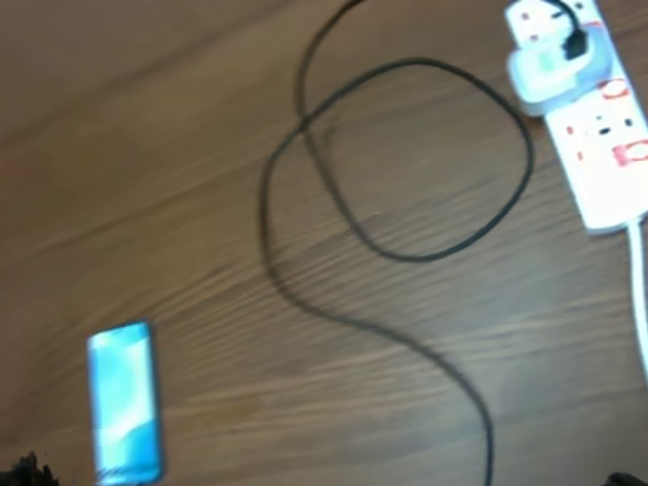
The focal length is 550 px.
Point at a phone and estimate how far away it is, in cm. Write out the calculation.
Pixel: (129, 463)
Edges: (117, 327), (131, 484)
Size in the image = √((131 - 117)² + (484 - 327)²) = 158 px
Real size ≈ 15.7 cm
Depth = focal length × real size / size in the image = 550 × 15.7 / 158 = 54.7 cm
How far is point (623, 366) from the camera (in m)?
0.40
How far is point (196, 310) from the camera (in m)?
0.54
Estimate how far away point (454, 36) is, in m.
0.49
